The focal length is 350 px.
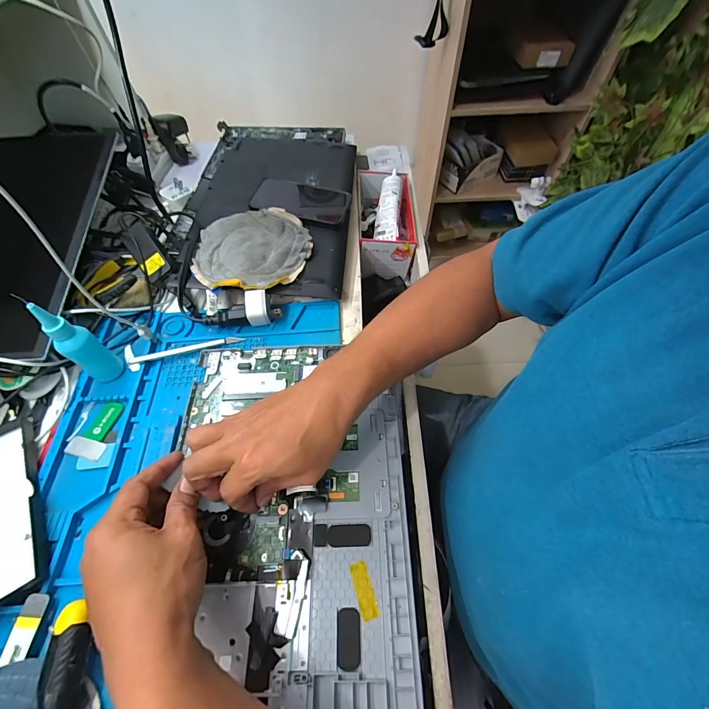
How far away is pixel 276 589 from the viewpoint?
0.994 feet

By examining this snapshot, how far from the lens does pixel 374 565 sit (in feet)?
1.022

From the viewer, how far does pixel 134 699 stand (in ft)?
0.634

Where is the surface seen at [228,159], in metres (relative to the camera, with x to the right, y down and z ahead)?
(-0.224, -0.346, 0.616)

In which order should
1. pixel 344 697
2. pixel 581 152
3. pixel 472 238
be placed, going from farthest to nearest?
pixel 472 238, pixel 581 152, pixel 344 697

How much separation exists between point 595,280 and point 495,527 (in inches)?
8.45

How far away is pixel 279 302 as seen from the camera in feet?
1.583

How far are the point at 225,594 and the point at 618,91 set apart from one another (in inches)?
47.85

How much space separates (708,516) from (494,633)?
21.7 centimetres

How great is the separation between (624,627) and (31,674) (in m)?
0.422

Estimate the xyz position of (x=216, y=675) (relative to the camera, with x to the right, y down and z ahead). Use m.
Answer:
(-0.088, 0.205, 0.222)

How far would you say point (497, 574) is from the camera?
28.5 centimetres

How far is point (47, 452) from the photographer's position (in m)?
0.379

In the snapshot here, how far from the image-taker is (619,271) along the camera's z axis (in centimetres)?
24.4

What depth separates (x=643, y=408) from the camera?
0.203 meters

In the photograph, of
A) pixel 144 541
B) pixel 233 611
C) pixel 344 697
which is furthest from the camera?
pixel 233 611

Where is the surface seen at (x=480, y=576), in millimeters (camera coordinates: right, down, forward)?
(111, 195, 306)

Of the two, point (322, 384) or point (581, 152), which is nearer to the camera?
point (322, 384)

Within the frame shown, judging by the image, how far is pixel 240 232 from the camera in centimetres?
49.1

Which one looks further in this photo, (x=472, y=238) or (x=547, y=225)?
(x=472, y=238)

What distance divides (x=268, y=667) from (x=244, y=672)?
1.9 cm

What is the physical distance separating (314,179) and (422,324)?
379 mm
